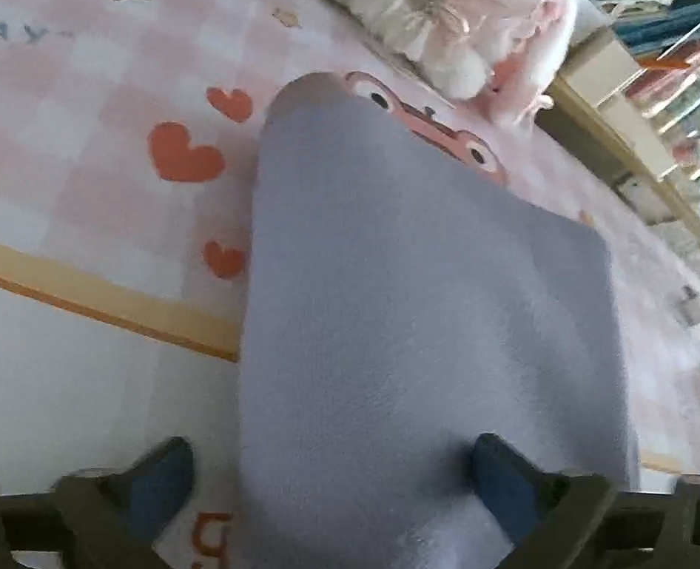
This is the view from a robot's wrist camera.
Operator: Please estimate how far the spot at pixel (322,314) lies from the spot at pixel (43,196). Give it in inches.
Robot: approximately 4.2 in
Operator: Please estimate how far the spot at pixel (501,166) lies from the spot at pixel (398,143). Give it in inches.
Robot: approximately 8.8 in
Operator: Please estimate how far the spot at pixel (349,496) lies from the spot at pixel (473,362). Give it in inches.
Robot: approximately 2.3 in
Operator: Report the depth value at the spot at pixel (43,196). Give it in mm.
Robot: approximately 169 mm
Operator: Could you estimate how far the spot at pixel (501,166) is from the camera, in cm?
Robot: approximately 39.0 cm
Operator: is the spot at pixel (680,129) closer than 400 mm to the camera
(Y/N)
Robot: N
